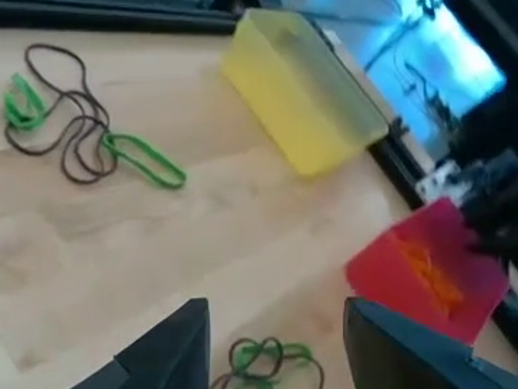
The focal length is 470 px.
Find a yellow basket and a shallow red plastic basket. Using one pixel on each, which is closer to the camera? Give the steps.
Yellow basket: pixel (319, 114), depth ≈ 48.5 cm
Shallow red plastic basket: pixel (387, 281), depth ≈ 43.7 cm
Compare the depths: 43.7 < 48.5
Answer: shallow red plastic basket
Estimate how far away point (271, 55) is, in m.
0.491
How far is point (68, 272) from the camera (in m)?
0.298
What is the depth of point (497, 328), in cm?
60.1
